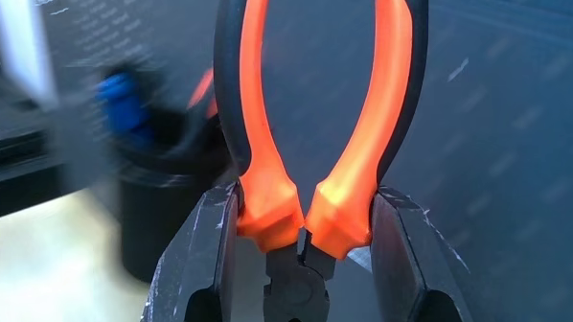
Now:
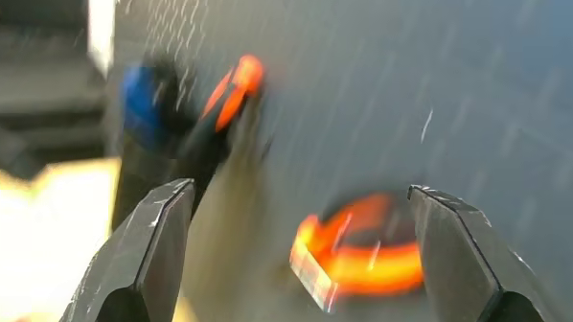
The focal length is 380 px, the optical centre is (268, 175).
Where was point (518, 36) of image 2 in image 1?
out of view
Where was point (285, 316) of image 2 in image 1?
hidden
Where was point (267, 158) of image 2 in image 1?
hidden
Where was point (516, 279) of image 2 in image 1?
on the gripper
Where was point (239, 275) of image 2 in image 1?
[249, 267]
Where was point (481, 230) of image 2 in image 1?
on the gripper
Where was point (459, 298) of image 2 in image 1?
on the gripper
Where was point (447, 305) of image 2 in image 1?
on the gripper
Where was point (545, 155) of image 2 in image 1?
out of view
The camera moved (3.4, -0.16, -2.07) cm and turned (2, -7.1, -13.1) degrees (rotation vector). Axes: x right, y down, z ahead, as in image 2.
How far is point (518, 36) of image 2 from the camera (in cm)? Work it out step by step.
Same point in image 1: out of view, so can't triangulate
Depth by eye: about 15.8 cm
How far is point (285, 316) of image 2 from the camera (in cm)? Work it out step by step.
Same point in image 1: hidden, so can't triangulate
Depth by eye: about 31.6 cm
